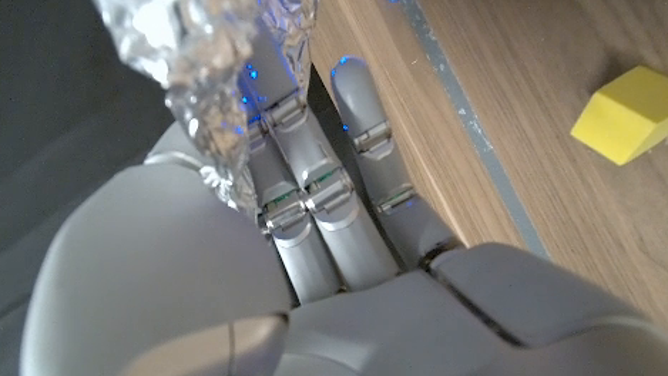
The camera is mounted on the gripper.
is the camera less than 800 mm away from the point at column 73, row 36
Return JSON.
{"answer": true}

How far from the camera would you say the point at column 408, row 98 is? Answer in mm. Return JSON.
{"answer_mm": 351}

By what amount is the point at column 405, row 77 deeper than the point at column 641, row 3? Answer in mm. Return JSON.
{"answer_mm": 170}

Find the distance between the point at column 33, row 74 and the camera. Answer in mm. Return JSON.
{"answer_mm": 454}

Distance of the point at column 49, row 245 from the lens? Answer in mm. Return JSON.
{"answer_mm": 428}

